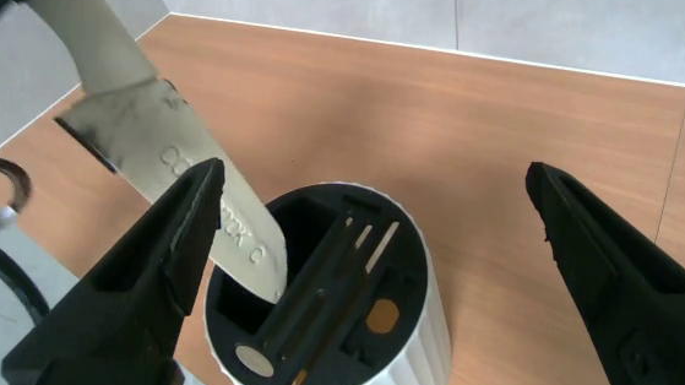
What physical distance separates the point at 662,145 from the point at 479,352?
351mm

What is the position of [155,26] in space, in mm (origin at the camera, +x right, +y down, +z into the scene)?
(-490, -435, 1037)

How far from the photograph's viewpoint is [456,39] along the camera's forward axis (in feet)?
2.18

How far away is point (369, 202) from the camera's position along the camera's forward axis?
0.908 feet

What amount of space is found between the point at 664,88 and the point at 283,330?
0.61 metres

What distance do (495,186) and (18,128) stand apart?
989 mm

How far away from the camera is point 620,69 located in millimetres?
556

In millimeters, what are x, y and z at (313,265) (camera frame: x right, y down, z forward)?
(-19, 46, 258)

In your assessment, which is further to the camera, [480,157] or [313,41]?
[313,41]

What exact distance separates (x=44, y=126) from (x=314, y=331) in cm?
97.4

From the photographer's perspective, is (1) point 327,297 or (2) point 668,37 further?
(2) point 668,37

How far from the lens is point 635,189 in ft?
1.51

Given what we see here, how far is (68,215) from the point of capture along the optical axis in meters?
0.71

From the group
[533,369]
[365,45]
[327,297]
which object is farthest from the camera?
[365,45]

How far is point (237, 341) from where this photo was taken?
0.24 m

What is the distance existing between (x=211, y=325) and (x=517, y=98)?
1.761 ft

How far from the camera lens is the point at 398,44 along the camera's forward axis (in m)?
0.75

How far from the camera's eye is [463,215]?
1.631 ft

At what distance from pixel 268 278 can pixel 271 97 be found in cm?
57.9

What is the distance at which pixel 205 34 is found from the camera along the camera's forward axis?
0.96 meters

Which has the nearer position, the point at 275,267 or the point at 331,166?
the point at 275,267

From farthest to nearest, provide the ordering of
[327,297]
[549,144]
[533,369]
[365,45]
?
[365,45] > [549,144] > [533,369] > [327,297]

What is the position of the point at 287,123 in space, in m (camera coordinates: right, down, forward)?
(-0.096, -0.122, 0.702)
